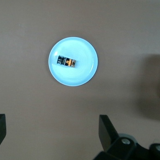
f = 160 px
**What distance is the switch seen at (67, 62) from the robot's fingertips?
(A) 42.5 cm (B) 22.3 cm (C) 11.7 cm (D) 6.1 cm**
A

